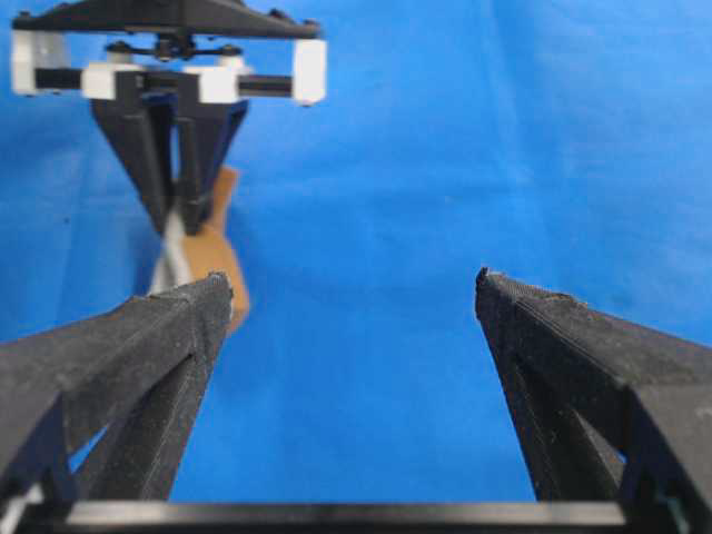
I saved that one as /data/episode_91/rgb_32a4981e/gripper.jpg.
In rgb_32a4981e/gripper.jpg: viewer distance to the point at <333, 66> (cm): 47.5
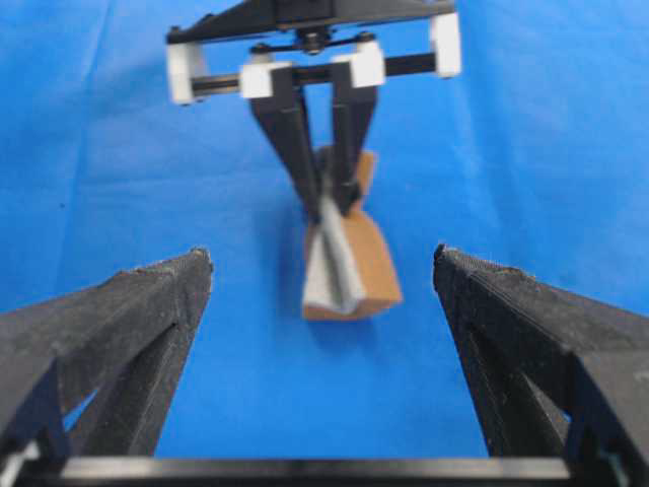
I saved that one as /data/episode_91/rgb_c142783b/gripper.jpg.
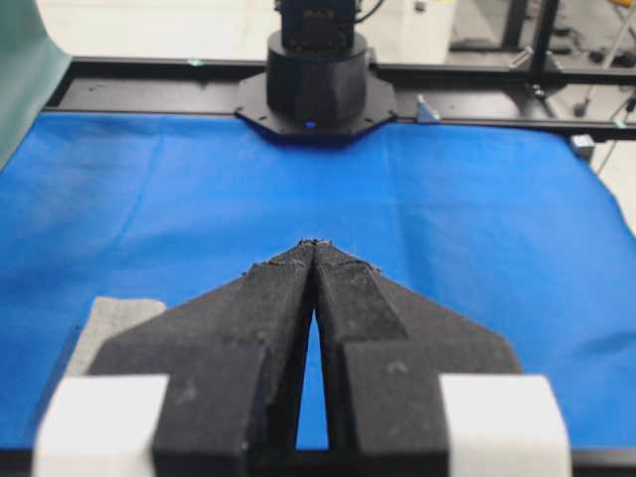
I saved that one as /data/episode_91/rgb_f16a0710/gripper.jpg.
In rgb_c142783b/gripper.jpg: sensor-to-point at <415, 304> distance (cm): 36.7
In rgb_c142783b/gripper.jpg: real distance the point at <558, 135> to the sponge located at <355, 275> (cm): 19.5
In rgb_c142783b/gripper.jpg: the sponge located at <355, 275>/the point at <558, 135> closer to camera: sponge located at <355, 275>
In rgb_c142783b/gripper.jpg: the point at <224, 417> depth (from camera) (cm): 34.6
